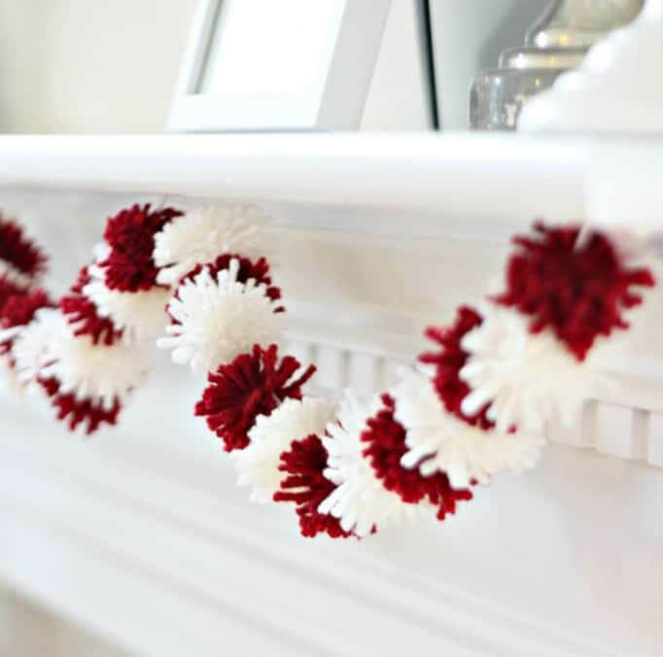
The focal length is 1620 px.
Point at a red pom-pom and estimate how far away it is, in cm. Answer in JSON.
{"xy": [572, 286], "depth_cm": 62.3}
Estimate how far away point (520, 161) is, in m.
0.586
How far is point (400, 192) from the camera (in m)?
0.622
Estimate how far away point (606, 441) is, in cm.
85.0
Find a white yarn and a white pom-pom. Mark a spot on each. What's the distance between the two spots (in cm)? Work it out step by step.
White yarn: pixel (359, 474), depth ≈ 75.7 cm
White pom-pom: pixel (454, 438), depth ≈ 69.9 cm
Gap across the image ≈ 4.5 cm
Depth gap = 75.7 − 69.9 = 5.8 cm
Distance = √(gap across the image² + depth gap²) = √(4.5² + 5.8²) = 7.3 cm
